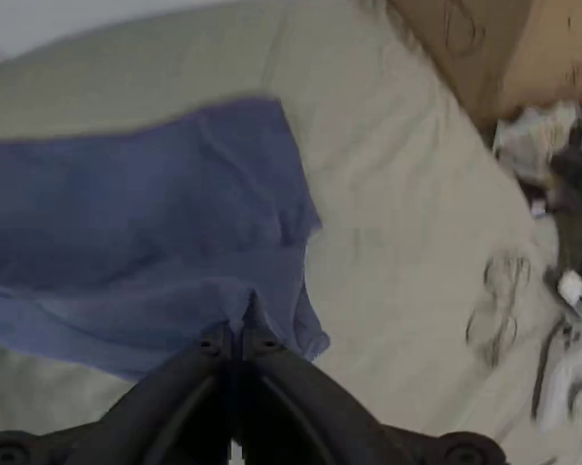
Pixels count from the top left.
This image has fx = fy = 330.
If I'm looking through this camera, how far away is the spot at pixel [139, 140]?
46.2 cm

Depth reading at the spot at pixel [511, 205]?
40.1 cm

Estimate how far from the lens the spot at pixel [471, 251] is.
37.3 cm

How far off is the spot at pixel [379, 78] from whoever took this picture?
52.9 cm

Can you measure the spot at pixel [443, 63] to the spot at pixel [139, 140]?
58.3 cm

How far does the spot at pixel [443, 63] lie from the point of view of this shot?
54.2 cm

